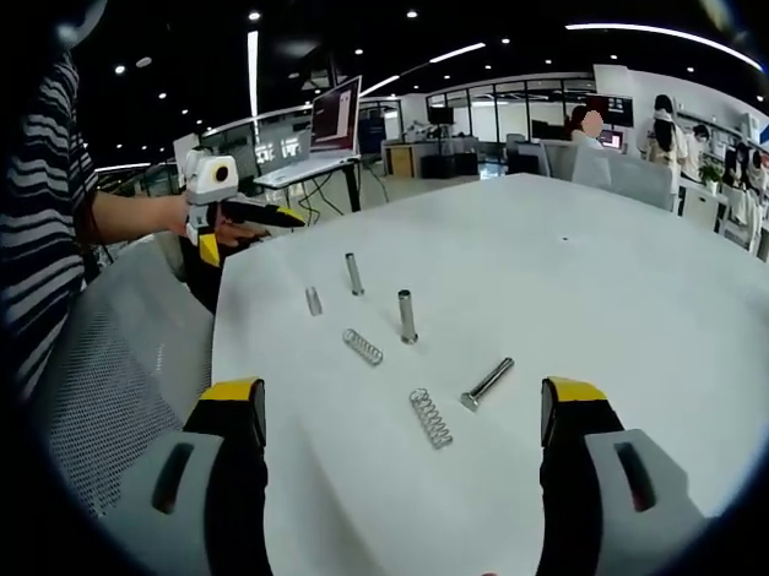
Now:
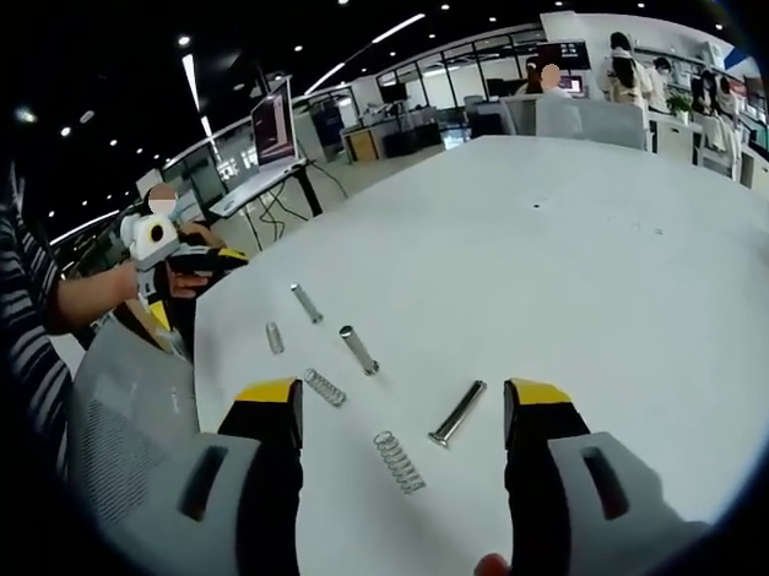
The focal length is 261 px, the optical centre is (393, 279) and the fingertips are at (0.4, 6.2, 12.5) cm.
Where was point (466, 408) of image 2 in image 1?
[495, 378]
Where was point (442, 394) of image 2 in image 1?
[474, 365]
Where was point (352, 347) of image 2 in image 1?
[403, 312]
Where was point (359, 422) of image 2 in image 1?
[395, 379]
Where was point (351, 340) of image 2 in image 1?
[405, 304]
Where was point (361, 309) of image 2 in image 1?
[410, 286]
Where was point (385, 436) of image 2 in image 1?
[421, 393]
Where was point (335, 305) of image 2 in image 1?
[377, 284]
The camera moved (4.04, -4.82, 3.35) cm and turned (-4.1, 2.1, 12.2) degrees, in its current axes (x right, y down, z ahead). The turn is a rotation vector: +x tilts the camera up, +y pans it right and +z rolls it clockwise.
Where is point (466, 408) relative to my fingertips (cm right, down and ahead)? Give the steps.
In image 1: (495, 378)
Lens distortion: too large to triangulate
Depth ≈ 17.9 cm
Right of the camera ≈ 5.7 cm
Down from the camera ≈ 10.1 cm
Offset = (right, down, depth) - fingertips = (5.7, 10.1, 17.9) - (0.4, 6.2, 12.5) = (5.3, 3.9, 5.4) cm
If I closed now, would that point be between the fingertips? no
